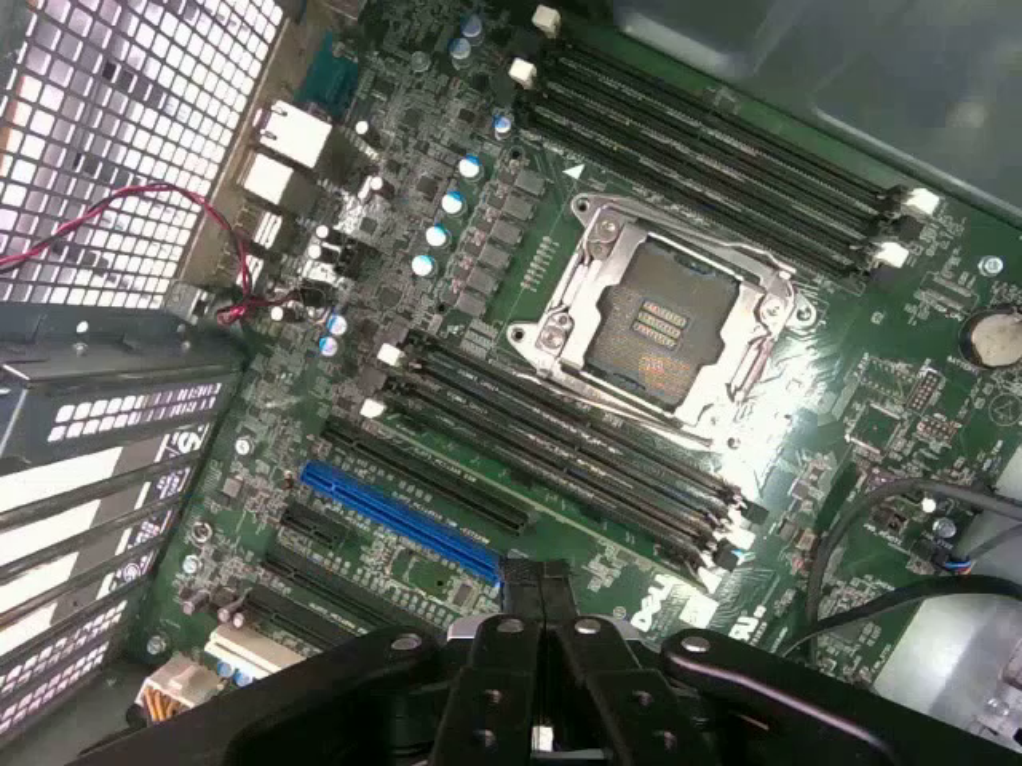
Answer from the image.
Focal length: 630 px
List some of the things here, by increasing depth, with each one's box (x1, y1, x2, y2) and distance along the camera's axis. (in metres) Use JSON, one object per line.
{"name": "black cable", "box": [805, 477, 1022, 629], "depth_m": 0.286}
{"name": "black cable", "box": [781, 574, 1022, 656], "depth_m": 0.289}
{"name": "black PCIe slot", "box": [554, 40, 888, 209], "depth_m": 0.293}
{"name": "black PCIe slot", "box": [543, 72, 877, 247], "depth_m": 0.297}
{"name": "black RAM slot", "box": [532, 97, 858, 268], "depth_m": 0.301}
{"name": "black PCIe slot", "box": [527, 101, 859, 276], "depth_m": 0.301}
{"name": "blue capacitor", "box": [461, 13, 484, 46], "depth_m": 0.306}
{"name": "black PCIe slot", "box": [418, 356, 727, 517], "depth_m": 0.307}
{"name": "black PCIe slot", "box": [412, 332, 741, 504], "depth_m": 0.307}
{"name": "black PCIe slot", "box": [401, 375, 714, 541], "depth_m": 0.309}
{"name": "green computer motherboard", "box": [133, 0, 1022, 664], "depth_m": 0.309}
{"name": "black PCIe slot", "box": [386, 389, 703, 559], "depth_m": 0.312}
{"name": "black PCIe slot", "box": [323, 418, 532, 535], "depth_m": 0.316}
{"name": "blue PCIe slot", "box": [300, 461, 498, 584], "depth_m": 0.321}
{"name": "black PCIe slot", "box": [262, 541, 438, 634], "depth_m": 0.323}
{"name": "black RAM slot", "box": [279, 501, 351, 547], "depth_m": 0.323}
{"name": "black PCIe slot", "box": [244, 584, 353, 651], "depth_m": 0.324}

